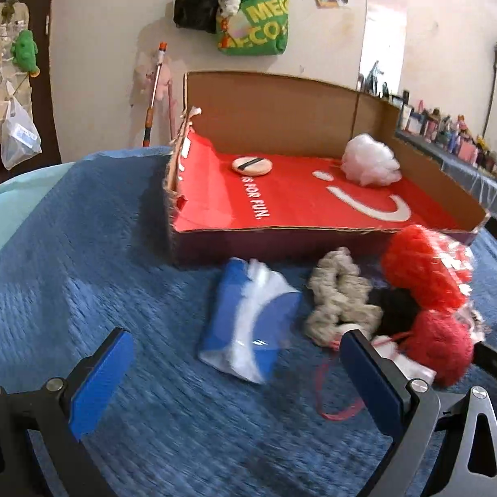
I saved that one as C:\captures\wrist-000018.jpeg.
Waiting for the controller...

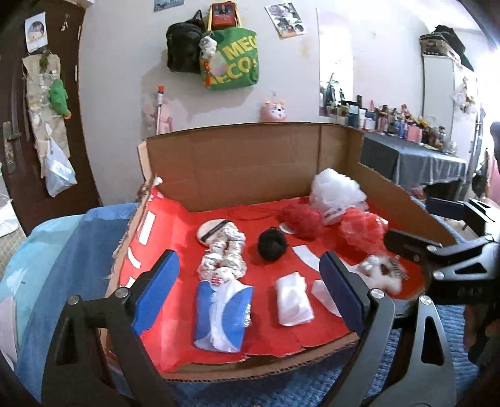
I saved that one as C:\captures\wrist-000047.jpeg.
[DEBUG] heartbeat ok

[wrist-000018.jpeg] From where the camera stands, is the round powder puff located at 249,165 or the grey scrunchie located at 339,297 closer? grey scrunchie
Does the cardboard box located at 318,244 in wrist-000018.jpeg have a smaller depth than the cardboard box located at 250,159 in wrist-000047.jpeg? yep
